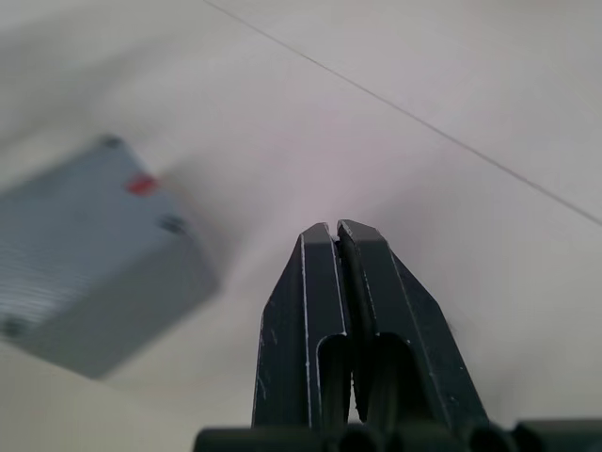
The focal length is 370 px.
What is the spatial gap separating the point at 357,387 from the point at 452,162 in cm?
18.6

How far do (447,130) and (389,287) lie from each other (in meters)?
0.20

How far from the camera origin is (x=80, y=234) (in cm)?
13.7

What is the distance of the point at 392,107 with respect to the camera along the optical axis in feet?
0.85

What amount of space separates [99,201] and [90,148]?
3.6 centimetres

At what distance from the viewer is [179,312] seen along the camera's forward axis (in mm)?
169

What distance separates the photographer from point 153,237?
0.13m

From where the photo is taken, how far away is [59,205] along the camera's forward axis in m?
0.15

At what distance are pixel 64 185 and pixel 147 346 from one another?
0.08m

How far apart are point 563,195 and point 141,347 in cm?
22.9

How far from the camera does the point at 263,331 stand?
0.06 metres

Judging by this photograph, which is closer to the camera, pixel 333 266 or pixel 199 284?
pixel 333 266

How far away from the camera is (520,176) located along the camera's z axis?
0.689ft

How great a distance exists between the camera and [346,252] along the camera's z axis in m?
0.08

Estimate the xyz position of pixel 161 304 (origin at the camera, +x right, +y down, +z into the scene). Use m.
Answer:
(-0.058, 0.035, 0.156)

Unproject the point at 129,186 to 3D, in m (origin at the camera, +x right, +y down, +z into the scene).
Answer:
(-0.069, -0.014, 0.150)

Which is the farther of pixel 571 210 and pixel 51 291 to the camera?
pixel 571 210

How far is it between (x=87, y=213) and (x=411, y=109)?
8.29 inches

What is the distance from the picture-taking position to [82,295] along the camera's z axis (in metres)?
0.12

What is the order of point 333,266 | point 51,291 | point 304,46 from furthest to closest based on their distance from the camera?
point 304,46
point 51,291
point 333,266

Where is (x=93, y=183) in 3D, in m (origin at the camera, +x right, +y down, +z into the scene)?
(-0.085, -0.016, 0.153)

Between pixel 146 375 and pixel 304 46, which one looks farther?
pixel 304 46

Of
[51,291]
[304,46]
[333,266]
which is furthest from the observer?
[304,46]
